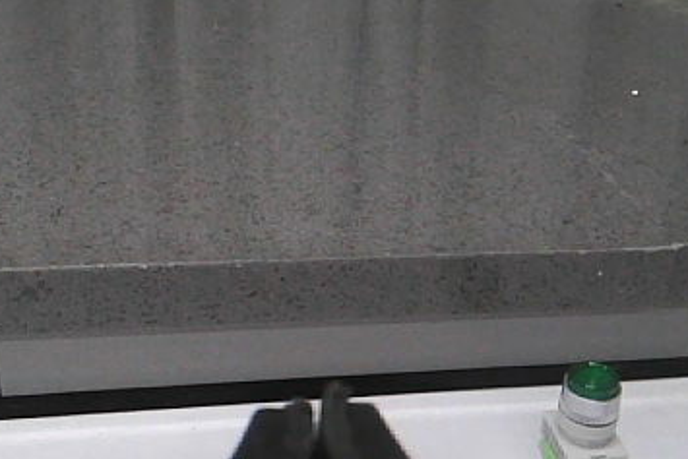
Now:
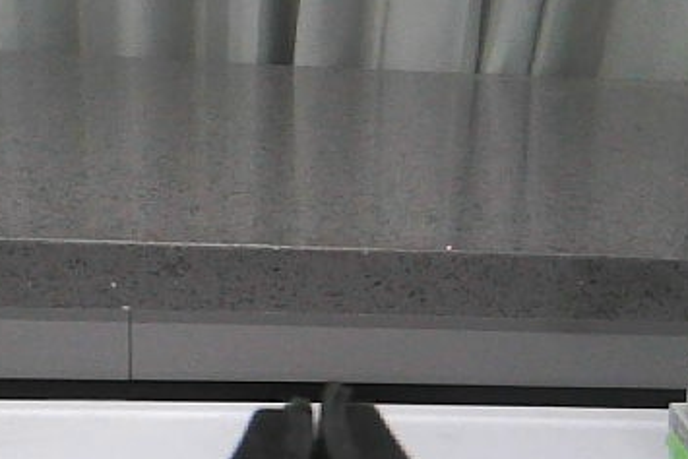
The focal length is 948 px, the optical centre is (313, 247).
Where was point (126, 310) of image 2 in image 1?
out of view
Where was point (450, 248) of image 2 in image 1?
[327, 255]
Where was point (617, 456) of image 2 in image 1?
[493, 450]
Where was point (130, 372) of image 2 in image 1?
out of view
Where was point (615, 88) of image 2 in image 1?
out of view
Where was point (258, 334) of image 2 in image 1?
[132, 345]
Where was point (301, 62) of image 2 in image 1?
out of view
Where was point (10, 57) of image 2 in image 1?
out of view
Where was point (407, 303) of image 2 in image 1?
[284, 311]
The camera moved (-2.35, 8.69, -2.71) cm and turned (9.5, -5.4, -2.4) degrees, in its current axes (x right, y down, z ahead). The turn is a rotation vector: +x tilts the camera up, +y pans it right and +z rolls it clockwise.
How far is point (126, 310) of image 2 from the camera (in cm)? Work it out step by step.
Match in image 1: out of view, so can't triangulate
Estimated depth ~ 52.2 cm
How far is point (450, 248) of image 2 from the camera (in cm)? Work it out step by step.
Match in image 1: (327, 255)
Lens distortion: small
With the camera's turn undone = (327, 255) rotated by (-9.5, 5.4, 2.4) degrees = (414, 417)
Parallax in y = 417 - 248 = 169 px
Pixels from centre = 417 - 247 = 170 px
Depth = (focal length * move down - pixels from centre * move ahead) / parallax = (948 * 8.69 - 170 * (-2.71)) / 169 = (8238.12 - (-460.7)) / 169 = 8698.82 / 169 = 51.5 cm
